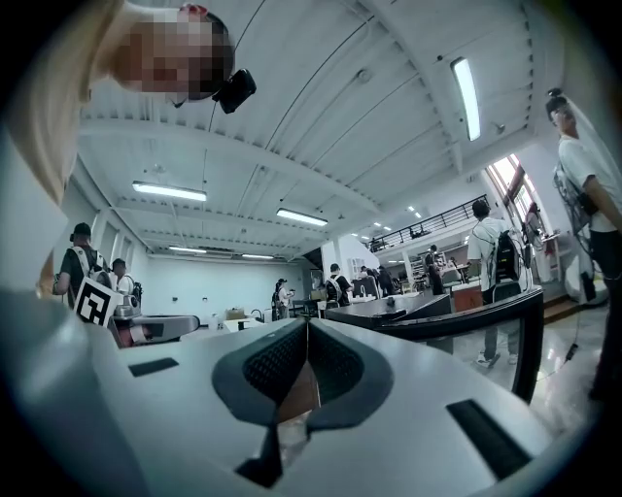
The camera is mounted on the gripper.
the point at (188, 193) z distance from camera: 177 cm
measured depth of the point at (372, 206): 312 cm
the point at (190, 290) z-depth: 431 cm
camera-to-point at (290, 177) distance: 228 cm
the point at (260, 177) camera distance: 219 cm
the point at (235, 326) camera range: 244 cm
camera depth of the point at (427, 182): 243 cm
